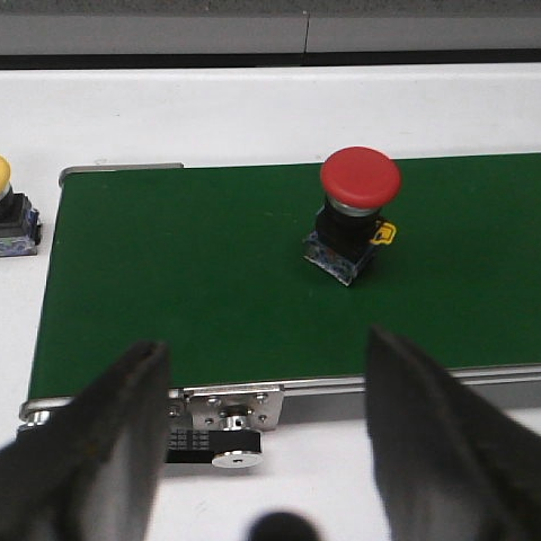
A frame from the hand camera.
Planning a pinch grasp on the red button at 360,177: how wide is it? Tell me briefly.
The red button at 360,177 has a width of 4 cm.
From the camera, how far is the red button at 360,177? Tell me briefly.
The range from the camera to the red button at 360,177 is 27 cm.
